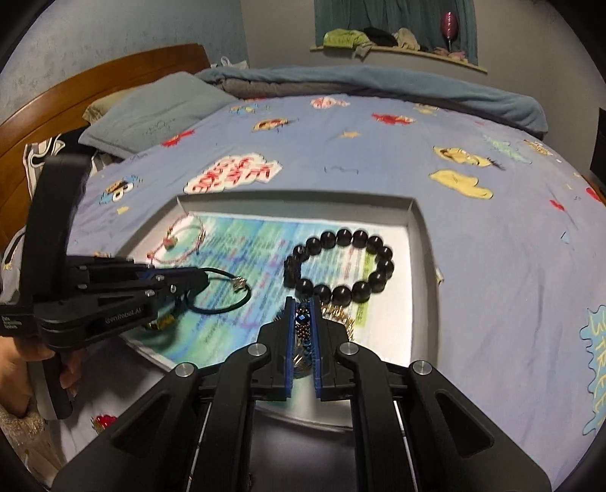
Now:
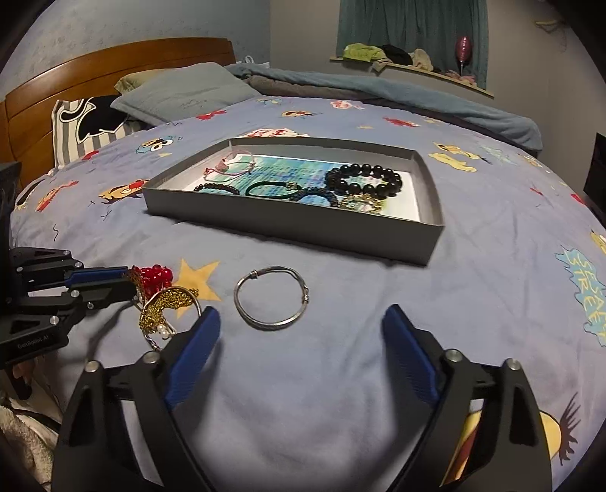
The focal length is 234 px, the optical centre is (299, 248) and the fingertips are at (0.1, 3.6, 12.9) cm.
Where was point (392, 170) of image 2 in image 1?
[381, 237]
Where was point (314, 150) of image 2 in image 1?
[275, 207]
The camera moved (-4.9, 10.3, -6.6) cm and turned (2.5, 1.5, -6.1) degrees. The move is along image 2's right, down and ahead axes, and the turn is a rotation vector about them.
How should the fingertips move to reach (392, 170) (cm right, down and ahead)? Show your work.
Match in image 1: (381, 237)
Lens distortion: too large to triangulate
Depth by eye ≈ 26.1 cm
Right of the camera ≈ 11.4 cm
Down from the camera ≈ -9.6 cm
From the fingertips = (right, down, depth) − fingertips = (11.4, -9.6, 26.1) − (0.1, 3.6, 12.9) = (11.3, -13.2, 13.2) cm
Is that point where the fingertips would close? no
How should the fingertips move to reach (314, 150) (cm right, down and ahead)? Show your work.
Match in image 1: (275, 207)
Lens distortion: too large to triangulate
Depth by eye ≈ 31.5 cm
Right of the camera ≈ 2.2 cm
Down from the camera ≈ -14.1 cm
From the fingertips = (right, down, depth) − fingertips = (2.2, -14.1, 31.5) − (0.1, 3.6, 12.9) = (2.1, -17.7, 18.6) cm
Is that point where the fingertips would close? no
